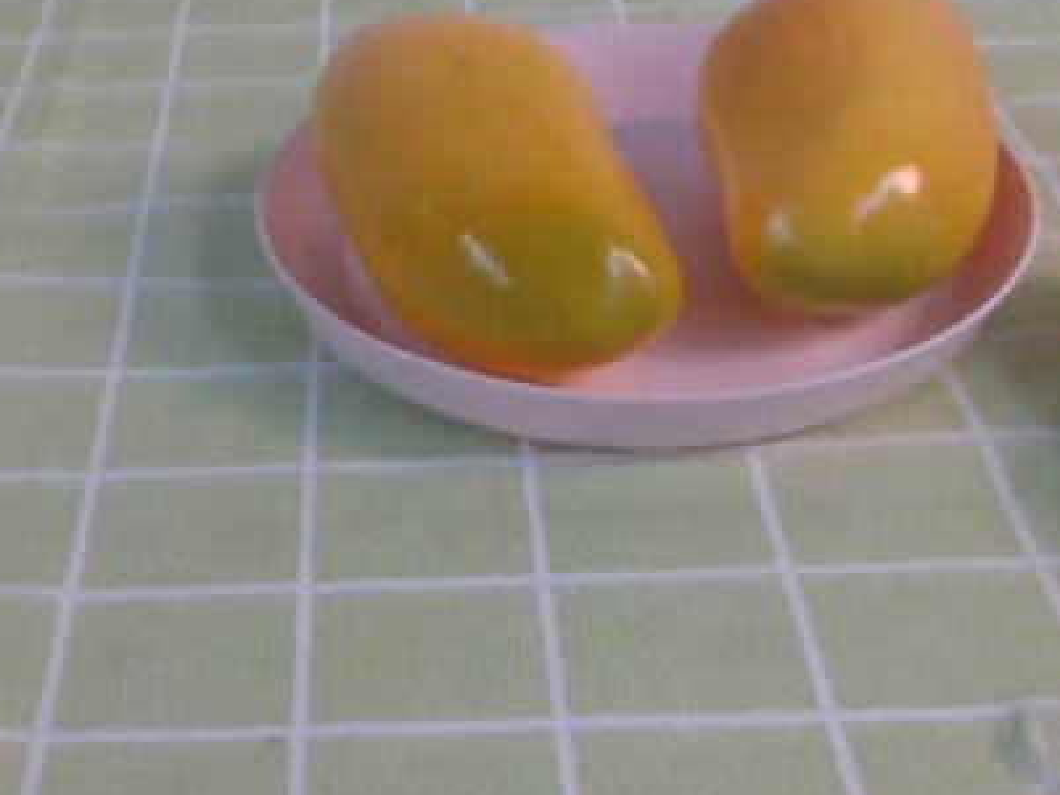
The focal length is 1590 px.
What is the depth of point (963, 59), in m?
0.373
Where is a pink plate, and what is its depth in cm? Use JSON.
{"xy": [741, 373], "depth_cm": 36.8}
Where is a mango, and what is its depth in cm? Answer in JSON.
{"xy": [506, 231], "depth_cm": 33.5}
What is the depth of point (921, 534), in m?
0.323
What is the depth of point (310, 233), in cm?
40.7
